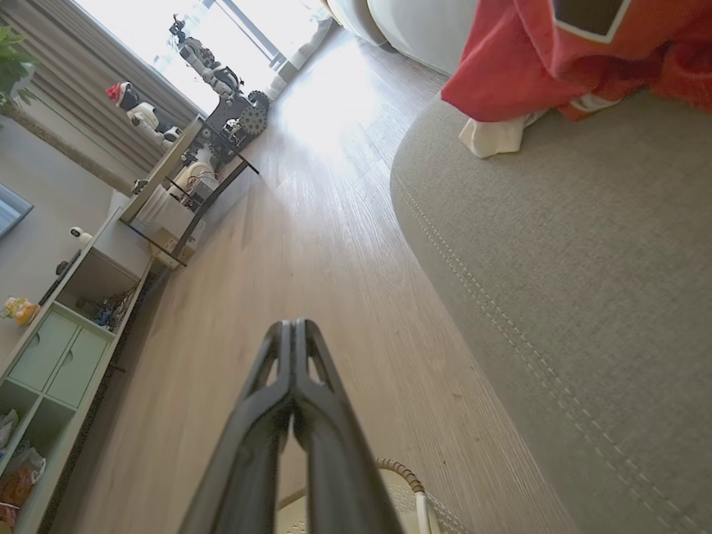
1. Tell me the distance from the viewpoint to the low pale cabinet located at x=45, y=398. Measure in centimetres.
139
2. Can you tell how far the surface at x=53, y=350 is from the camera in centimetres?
152
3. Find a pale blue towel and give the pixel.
No pale blue towel in view.
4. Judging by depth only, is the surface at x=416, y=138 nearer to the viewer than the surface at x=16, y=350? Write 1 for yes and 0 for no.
1
